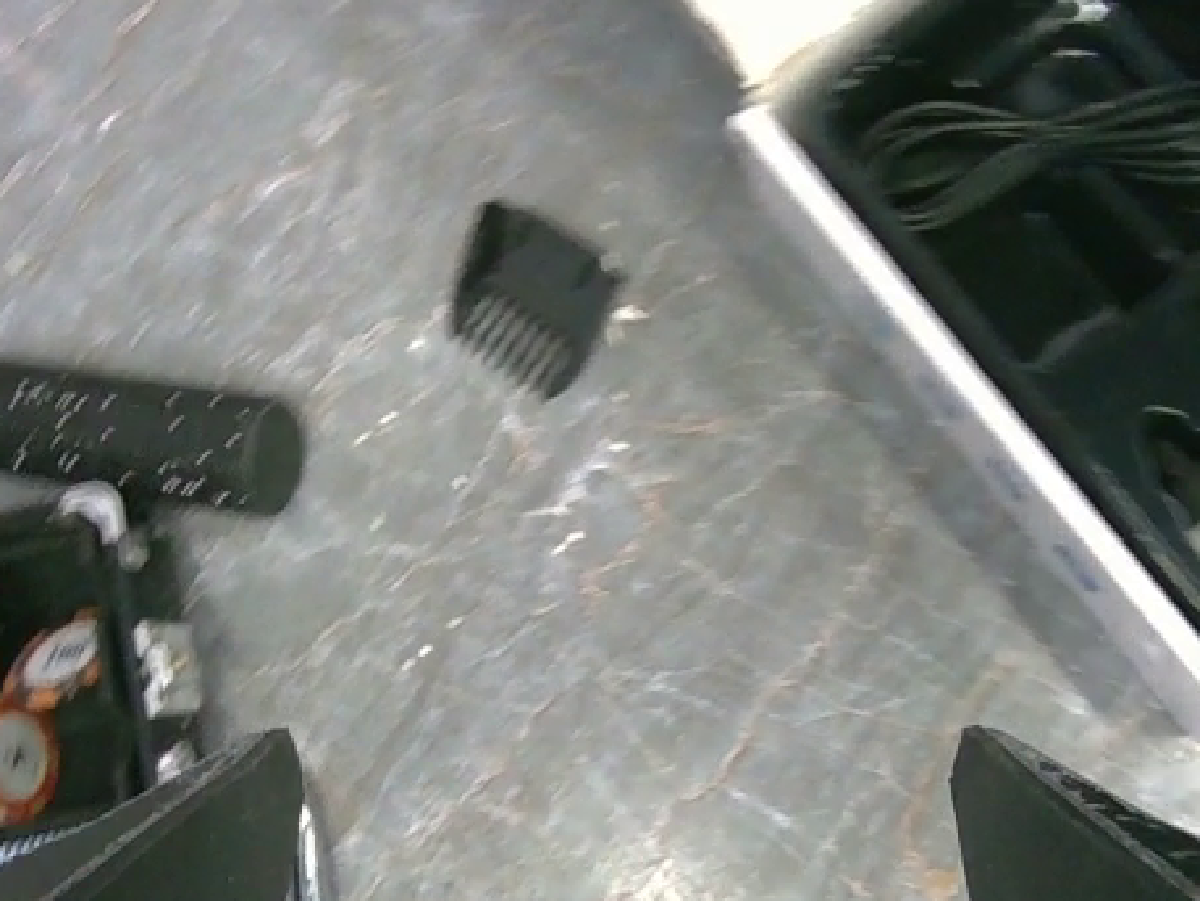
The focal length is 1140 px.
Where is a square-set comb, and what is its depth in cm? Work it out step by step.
Location: (534, 292)
Opposite edges: (463, 262), (597, 339)
Apparent size = sqrt((597 - 463)^2 + (339 - 262)^2) = 155 px
Real size ≈ 4.9 cm
Depth = focal length * real size / apparent size = 1140 * 4.9 / 155 = 36.0 cm
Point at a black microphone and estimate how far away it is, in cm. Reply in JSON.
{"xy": [177, 442], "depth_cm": 34.7}
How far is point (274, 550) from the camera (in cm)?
37.7
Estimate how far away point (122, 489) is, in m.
0.356
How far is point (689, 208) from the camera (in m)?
0.359
